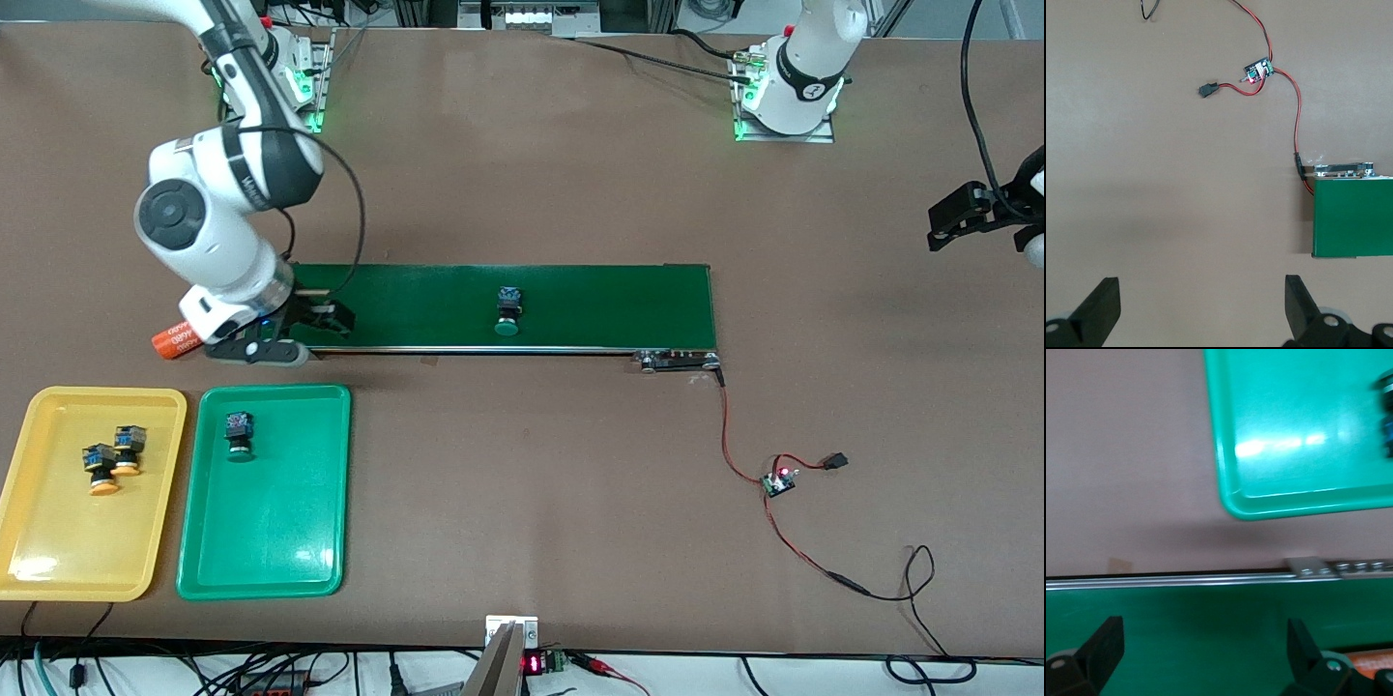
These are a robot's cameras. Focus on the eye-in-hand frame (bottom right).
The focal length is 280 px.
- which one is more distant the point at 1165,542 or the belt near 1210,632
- the point at 1165,542
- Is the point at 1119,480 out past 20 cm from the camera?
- yes
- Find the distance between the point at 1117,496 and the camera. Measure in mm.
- around 315 mm
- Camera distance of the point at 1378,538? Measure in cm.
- around 28.8 cm
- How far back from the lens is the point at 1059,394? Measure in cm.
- around 30.8 cm
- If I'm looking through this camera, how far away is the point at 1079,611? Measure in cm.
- around 25.8 cm
